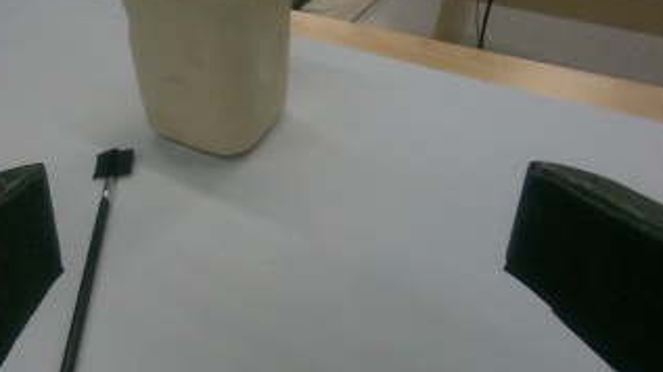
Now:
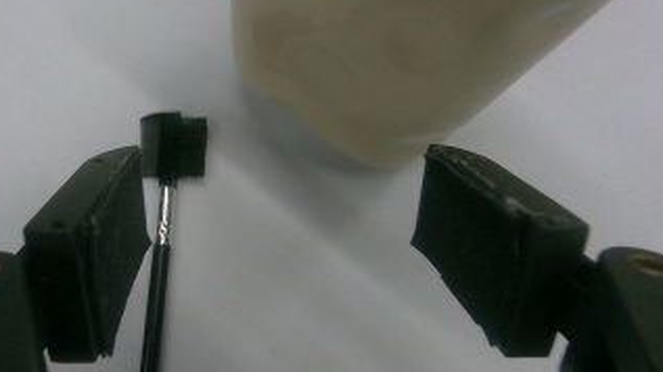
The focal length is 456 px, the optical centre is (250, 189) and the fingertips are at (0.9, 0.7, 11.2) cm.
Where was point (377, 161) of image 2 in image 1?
[233, 151]
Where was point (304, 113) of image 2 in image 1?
[186, 133]
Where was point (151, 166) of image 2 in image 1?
[98, 174]
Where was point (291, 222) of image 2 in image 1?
[185, 189]
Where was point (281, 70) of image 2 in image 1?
[165, 104]
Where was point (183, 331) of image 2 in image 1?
[116, 258]
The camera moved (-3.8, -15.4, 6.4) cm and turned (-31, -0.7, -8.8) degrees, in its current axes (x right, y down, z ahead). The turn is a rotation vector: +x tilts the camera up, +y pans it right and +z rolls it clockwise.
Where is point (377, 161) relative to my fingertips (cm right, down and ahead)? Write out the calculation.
In image 1: (233, 151)
Lens distortion: small
Without the rotation = (233, 151) rotated by (31, 0.7, 8.8) degrees = (265, -141)
Disparity in y = -141 − 161 = -302 px
Pixels from centre = -141 − 189 = -330 px
Depth = (focal length × move down − pixels from centre × move ahead) ÷ disparity = (456 × (-15.4) − (-330) × 6.4) ÷ (-302) = (-7022.4 − (-2112)) ÷ (-302) = -4910.4 ÷ (-302) = 16.3 cm
Right of the camera = (x − centre x) × depth ÷ focal length = (377 − 250) × 16.3 ÷ 456 = 4.5 cm
Down from the camera = (y − centre y) × depth ÷ focal length = (161 − 189) × 16.3 ÷ 456 = -1.0 cm
Offset = (right, down, depth) − fingertips = (4.5, -1.0, 16.3) − (0.9, 0.7, 11.2) = (3.6, -1.7, 5.1) cm
Would the fingertips close on that exact spot? no
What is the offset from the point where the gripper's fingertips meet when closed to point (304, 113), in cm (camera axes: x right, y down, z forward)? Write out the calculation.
In image 1: (186, 133)
Lens distortion: small
Without the rotation = (186, 133) rotated by (31, 0.7, 8.8) degrees = (210, -178)
Disparity in y = -178 − 113 = -291 px
Pixels from centre = -178 − 189 = -367 px
Depth = (focal length × move down − pixels from centre × move ahead) ÷ disparity = (456 × (-15.4) − (-367) × 6.4) ÷ (-291) = (-7022.4 − (-2348.8)) ÷ (-291) = -4673.6 ÷ (-291) = 16.1 cm
Right of the camera = (x − centre x) × depth ÷ focal length = (304 − 250) × 16.1 ÷ 456 = 1.9 cm
Down from the camera = (y − centre y) × depth ÷ focal length = (113 − 189) × 16.1 ÷ 456 = -2.7 cm
Offset = (right, down, depth) − fingertips = (1.9, -2.7, 16.1) − (0.9, 0.7, 11.2) = (1.0, -3.4, 4.9) cm
Would the fingertips close on that exact spot? no
